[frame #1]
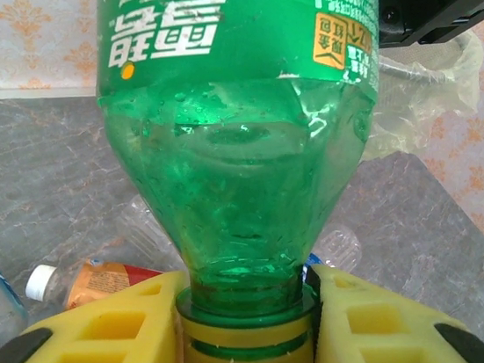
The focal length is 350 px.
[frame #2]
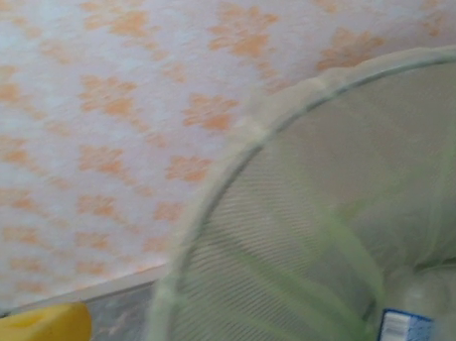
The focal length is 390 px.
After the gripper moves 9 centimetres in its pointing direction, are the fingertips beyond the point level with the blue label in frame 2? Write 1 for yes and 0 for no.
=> 0
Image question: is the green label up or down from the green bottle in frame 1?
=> up
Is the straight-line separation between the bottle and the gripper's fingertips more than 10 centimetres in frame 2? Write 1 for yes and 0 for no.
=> 1
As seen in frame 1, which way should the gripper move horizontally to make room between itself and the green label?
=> right
